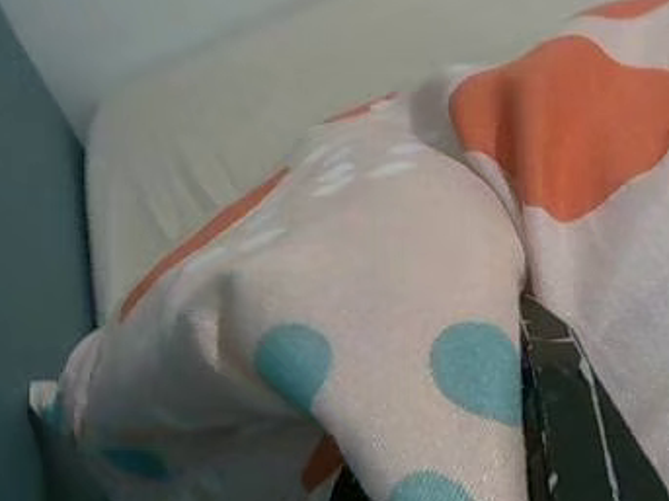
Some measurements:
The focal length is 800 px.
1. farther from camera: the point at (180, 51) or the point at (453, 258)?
It would be the point at (180, 51).
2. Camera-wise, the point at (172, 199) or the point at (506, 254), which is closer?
The point at (506, 254) is nearer.
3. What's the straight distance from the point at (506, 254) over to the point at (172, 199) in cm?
Approximately 67.7 centimeters.
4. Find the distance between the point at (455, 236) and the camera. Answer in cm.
It's roughly 9.6 centimeters from the lens.
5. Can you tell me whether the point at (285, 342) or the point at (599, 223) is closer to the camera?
The point at (285, 342) is closer to the camera.
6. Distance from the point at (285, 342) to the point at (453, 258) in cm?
Best guess: 2.2 centimeters.
